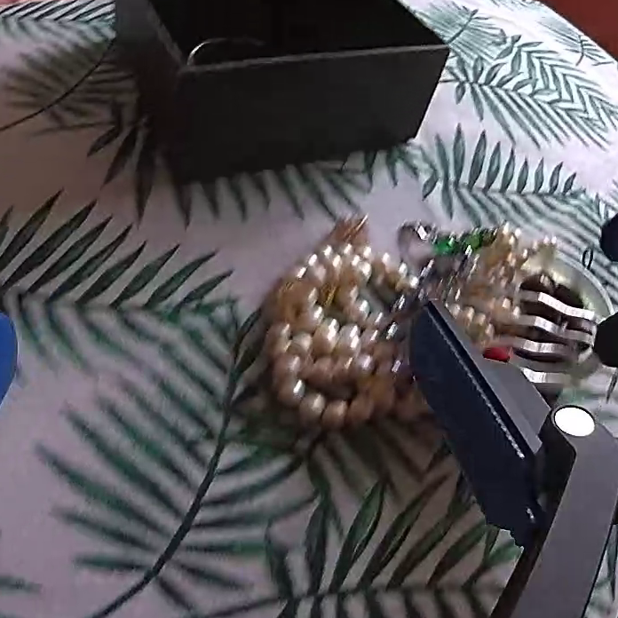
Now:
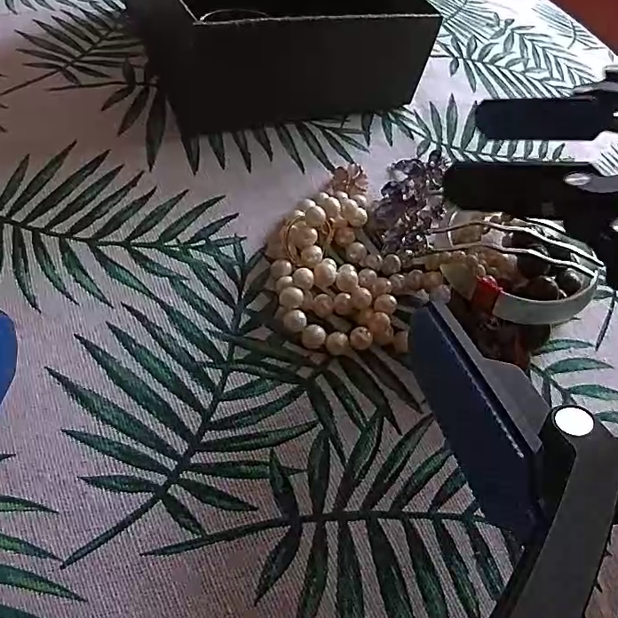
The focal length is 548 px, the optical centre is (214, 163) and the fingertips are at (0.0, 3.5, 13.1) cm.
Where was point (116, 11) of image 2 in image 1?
[105, 42]
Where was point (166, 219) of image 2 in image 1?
[156, 279]
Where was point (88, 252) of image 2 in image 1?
[74, 317]
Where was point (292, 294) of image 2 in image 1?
[289, 362]
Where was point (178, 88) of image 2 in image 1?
[169, 130]
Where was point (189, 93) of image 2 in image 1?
[179, 137]
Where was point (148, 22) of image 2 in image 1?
[138, 53]
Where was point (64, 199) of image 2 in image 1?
[49, 257]
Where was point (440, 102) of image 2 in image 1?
[447, 134]
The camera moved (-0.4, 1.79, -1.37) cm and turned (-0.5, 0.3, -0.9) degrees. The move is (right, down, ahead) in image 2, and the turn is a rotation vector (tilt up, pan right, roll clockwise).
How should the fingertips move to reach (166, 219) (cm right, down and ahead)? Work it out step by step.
Same point in image 1: (156, 279)
Lens distortion: small
Corrected for the turn = (156, 279) rotated by (0.5, -0.3, 0.9) degrees = (151, 273)
Disparity in y = 273 - 219 = 54 px
Pixels from centre = 273 - 163 = 110 px
Depth = (focal length * move down - pixels from centre * move ahead) / disparity = (548 * 1.79 - 110 * (-1.37)) / 54 = (980.92 - (-150.7)) / 54 = 1131.62 / 54 = 21.0 cm
Right of the camera = (x - centre x) * depth / focal length = (166 - 214) * 21.0 / 548 = -1.8 cm
Down from the camera = (y - centre y) * depth / focal length = (219 - 163) * 21.0 / 548 = 2.1 cm
Offset = (right, down, depth) - fingertips = (-1.8, 2.1, 21.0) - (0.0, 3.5, 13.1) = (-1.8, -1.4, 7.9) cm
Is that point where the fingertips would close? no
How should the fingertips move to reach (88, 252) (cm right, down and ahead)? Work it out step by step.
Same point in image 1: (74, 317)
Lens distortion: too large to triangulate
Depth: about 18.7 cm
Right of the camera = (x - centre x) * depth / focal length = (88 - 214) * 18.7 / 548 = -4.3 cm
Down from the camera = (y - centre y) * depth / focal length = (252 - 163) * 18.7 / 548 = 3.0 cm
Offset = (right, down, depth) - fingertips = (-4.3, 3.0, 18.7) - (0.0, 3.5, 13.1) = (-4.3, -0.5, 5.6) cm
Is that point where the fingertips would close? no
